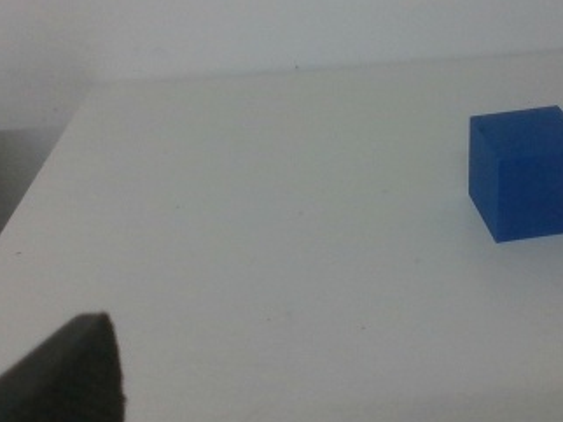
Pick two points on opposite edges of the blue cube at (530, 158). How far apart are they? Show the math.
Physical size: about 6.6 cm
Edges: (524, 111), (540, 234)
Apparent size = sqrt((540 - 524)^2 + (234 - 111)^2) = 124 px
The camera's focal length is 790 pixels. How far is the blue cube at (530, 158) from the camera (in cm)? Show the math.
Distance = focal length * physical size / apparent size = 790 * 6.6 / 124 = 42.0 cm
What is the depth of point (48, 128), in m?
0.659
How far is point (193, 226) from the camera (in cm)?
45.5
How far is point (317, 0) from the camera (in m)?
0.611
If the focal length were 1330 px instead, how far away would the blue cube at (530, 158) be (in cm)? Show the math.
Distance = focal length * physical size / apparent size = 1330 * 6.6 / 124 = 70.8 cm
